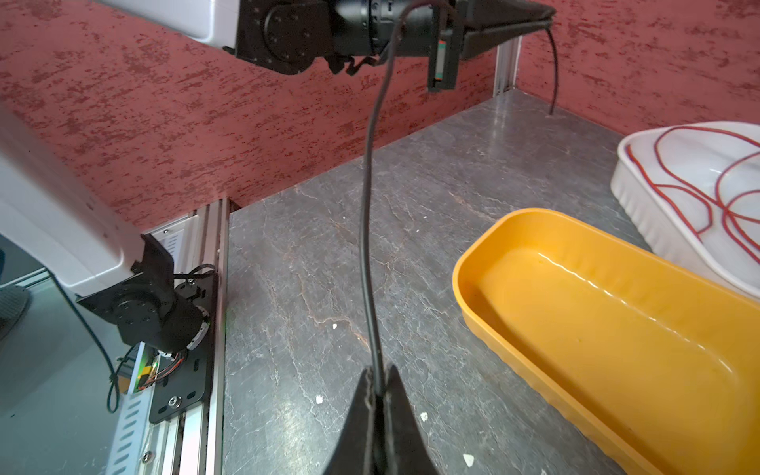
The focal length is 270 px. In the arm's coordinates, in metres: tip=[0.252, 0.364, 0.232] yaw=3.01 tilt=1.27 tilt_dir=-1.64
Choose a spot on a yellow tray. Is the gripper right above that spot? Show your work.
Yellow tray: at (629, 340)
Going straight down, the gripper lands at: (424, 467)
Error right in the image ≈ 0.218 m
Error up in the image ≈ 0.084 m
Image right, in the arm's axes = (cos(yaw), sin(yaw)) = (cos(3.01), sin(3.01)) = (-0.991, 0.131)
Image up, in the arm's axes = (-sin(yaw), cos(yaw)) = (-0.131, -0.991)
Move = error right × image right + error up × image up = 0.218 × (-0.991, 0.131) + 0.084 × (-0.131, -0.991) = (-0.227, -0.055) m
Target = tip + move = (0.252, 0.364) + (-0.227, -0.055) = (0.025, 0.309) m
Distance to move = √((-0.227)² + (-0.055)²) = 0.234 m
Lined up (within 0.02 m)? 0.234 ≥ 0.02, so no
